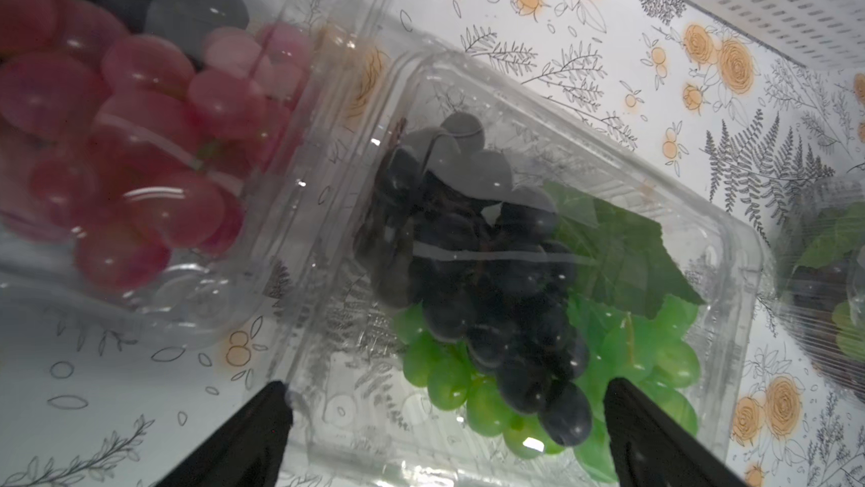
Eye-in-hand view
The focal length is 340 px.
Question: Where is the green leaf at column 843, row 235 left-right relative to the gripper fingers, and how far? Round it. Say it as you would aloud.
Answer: Twenty-seven centimetres right

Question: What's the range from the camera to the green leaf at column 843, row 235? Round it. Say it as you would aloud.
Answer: Twenty-three centimetres

